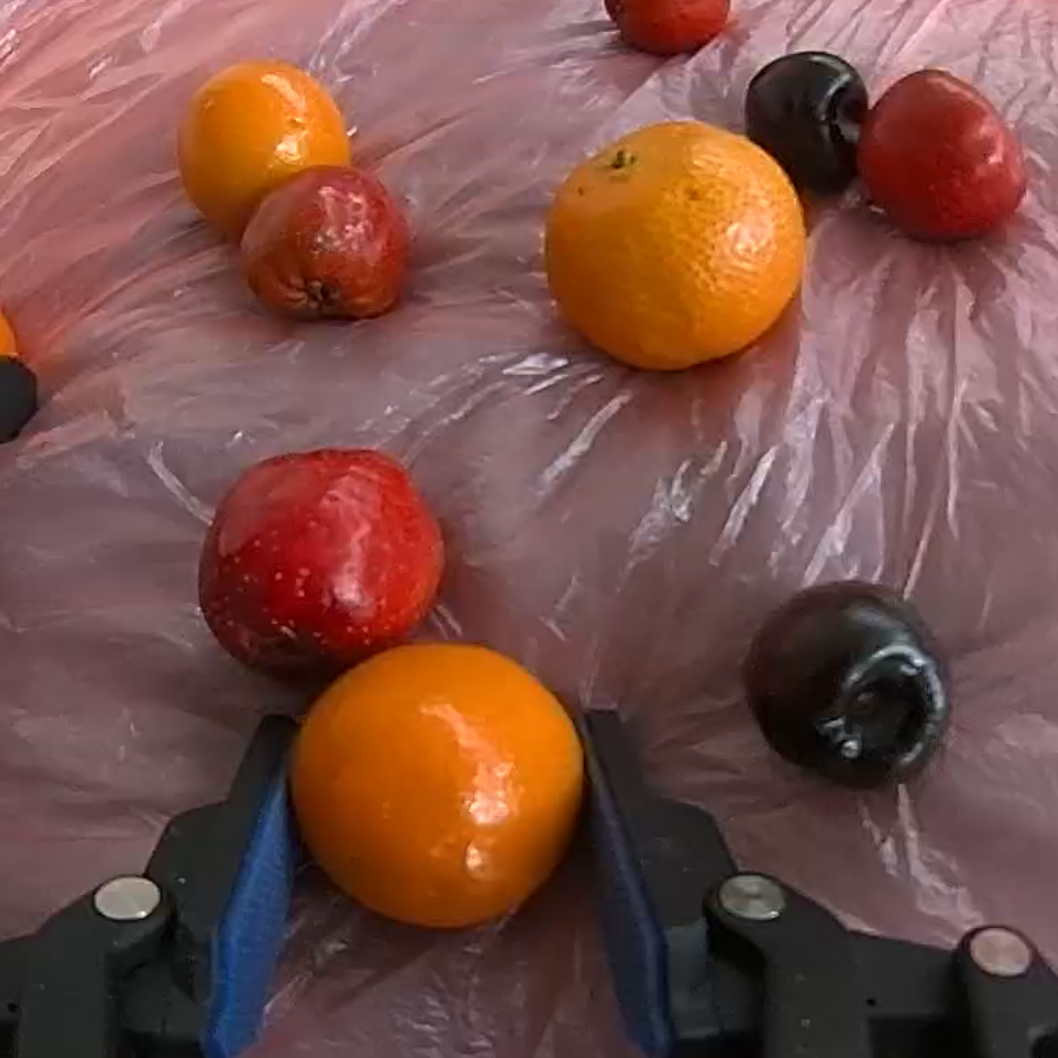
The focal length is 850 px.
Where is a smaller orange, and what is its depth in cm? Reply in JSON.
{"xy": [439, 780], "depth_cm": 9.2}
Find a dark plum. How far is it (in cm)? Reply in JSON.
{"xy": [847, 683], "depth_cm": 8.8}
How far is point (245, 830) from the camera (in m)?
0.087
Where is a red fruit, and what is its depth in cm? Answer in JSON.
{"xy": [321, 556], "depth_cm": 10.8}
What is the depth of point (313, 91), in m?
0.169
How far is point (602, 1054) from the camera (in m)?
0.083
